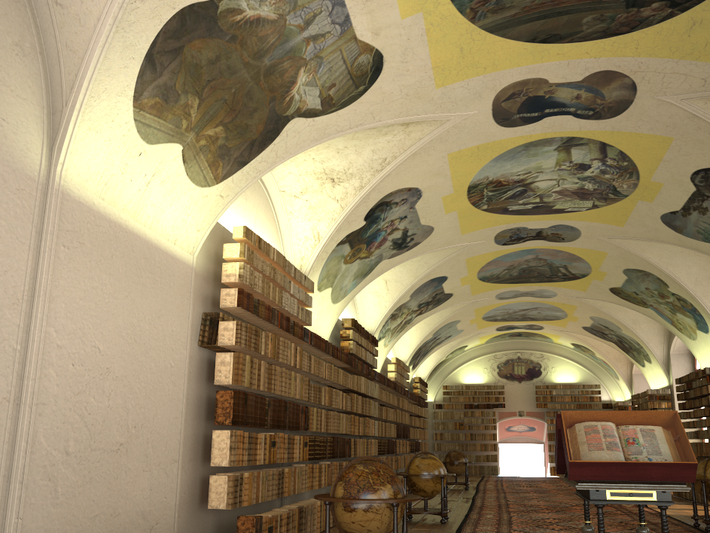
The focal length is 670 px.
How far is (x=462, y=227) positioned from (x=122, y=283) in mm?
11520

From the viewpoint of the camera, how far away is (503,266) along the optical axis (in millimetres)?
22418

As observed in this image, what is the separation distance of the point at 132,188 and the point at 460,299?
19.1 m

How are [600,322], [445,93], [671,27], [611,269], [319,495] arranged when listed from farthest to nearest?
[600,322]
[611,269]
[445,93]
[671,27]
[319,495]

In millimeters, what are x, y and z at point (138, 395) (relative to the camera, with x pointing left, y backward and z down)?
(2574, -7962, 1540)

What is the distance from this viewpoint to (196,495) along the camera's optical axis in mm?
9516

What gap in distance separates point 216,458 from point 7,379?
390 cm

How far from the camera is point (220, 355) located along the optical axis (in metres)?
9.68

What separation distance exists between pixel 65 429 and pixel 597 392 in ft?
109

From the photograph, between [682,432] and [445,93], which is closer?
[682,432]

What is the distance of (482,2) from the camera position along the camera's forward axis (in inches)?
357

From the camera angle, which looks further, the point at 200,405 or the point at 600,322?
the point at 600,322

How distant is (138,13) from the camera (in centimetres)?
666

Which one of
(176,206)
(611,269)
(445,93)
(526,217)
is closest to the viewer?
(176,206)

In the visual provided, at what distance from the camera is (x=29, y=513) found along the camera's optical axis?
603 cm

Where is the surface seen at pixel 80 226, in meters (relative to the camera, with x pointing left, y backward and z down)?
(2.85, -7.00, -0.42)

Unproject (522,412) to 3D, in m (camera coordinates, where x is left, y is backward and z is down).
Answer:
(-9.31, -36.66, 8.12)

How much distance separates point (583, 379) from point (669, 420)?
3104 cm

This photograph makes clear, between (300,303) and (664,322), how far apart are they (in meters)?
15.6

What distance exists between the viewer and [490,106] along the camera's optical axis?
1180 centimetres

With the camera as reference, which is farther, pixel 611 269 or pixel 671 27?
pixel 611 269

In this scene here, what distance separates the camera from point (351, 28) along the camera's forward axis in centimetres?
878

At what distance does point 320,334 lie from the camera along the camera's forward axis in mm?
16377
